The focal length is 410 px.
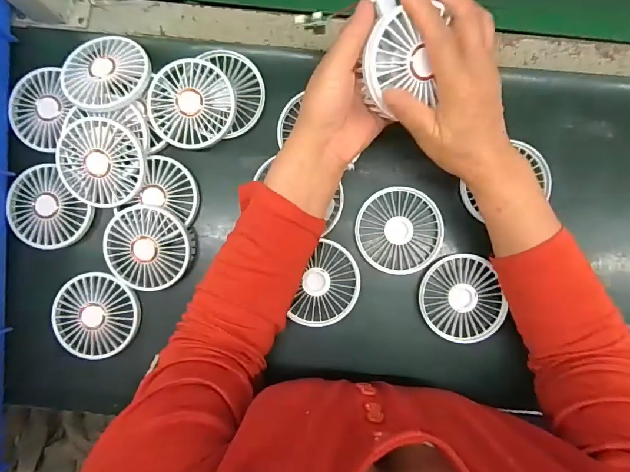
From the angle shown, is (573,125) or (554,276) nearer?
(554,276)

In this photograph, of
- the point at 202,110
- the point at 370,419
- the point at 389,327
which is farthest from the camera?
the point at 389,327

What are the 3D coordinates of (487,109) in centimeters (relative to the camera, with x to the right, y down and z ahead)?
(13.5, -9.9, 32.2)

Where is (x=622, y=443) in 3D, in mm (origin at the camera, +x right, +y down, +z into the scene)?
(202, 136, 271)

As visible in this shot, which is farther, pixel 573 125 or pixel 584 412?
pixel 573 125

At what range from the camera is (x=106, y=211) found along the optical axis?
1.459 feet

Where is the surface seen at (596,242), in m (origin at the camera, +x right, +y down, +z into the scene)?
(0.291, 0.007, 0.426)

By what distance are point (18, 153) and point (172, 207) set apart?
19.0 cm

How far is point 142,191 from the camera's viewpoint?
0.428 m

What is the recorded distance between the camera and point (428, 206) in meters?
0.431

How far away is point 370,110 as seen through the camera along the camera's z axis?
0.359m

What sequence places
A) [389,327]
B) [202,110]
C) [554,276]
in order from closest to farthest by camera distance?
[554,276] < [202,110] < [389,327]

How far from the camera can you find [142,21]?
0.442 m

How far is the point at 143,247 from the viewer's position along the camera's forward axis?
1.396 ft

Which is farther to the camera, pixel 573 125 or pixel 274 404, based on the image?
pixel 573 125

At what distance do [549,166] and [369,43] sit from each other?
23.8cm

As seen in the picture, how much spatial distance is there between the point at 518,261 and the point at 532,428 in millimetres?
140

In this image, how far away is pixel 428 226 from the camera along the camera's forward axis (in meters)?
0.435

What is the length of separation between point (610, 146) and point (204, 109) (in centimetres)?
41.8

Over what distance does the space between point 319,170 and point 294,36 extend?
0.183 metres

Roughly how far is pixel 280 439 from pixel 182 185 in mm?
282

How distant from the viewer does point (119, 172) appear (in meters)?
0.422

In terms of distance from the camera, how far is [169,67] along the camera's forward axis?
0.418 m
